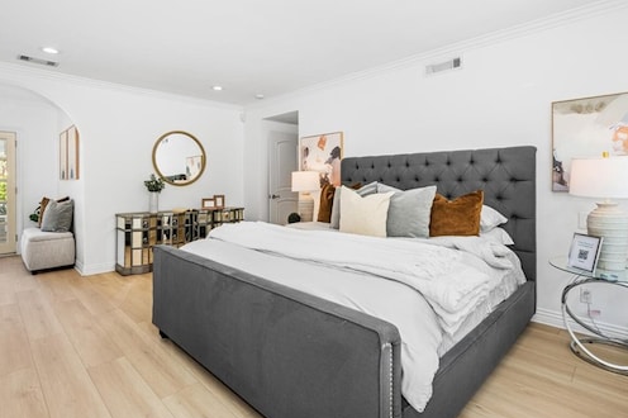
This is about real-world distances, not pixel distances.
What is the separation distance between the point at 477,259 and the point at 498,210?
910mm

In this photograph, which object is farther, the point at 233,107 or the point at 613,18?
the point at 233,107

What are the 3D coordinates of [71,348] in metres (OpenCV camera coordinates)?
(-1.63, 0.93, 2.28)

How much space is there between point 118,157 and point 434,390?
14.2 feet

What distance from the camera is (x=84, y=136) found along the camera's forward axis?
3928 millimetres

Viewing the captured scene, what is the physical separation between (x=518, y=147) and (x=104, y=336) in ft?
11.3

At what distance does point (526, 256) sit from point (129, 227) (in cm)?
410

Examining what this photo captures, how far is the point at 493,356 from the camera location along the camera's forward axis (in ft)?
6.52

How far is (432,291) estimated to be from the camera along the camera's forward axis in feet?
4.99

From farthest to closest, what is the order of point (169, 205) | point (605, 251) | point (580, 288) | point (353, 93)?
point (169, 205), point (353, 93), point (580, 288), point (605, 251)

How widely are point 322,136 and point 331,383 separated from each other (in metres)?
3.40

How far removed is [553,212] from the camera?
2755 mm

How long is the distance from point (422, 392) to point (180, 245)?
3928 millimetres

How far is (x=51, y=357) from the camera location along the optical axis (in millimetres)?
2170

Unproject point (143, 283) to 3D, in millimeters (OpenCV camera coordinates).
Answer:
(-1909, 816, 3794)

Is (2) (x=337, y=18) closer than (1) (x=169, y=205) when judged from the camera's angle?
Yes

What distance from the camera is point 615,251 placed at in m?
2.19

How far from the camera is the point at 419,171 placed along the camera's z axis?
3.31 meters

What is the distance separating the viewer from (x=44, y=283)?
372 centimetres

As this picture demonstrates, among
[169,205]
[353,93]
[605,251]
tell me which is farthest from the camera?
[169,205]

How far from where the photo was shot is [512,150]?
2.80 meters

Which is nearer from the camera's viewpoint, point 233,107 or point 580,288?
point 580,288

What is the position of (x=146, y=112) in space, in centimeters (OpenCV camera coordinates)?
(-227, -132, 445)
